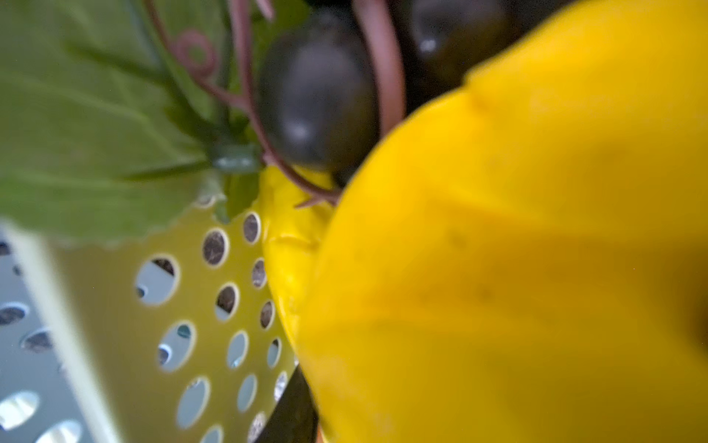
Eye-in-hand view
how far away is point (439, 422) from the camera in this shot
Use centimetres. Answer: Approximately 5.2 centimetres.
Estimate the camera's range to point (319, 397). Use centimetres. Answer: It's about 6.2 centimetres away.
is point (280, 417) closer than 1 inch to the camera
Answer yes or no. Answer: no
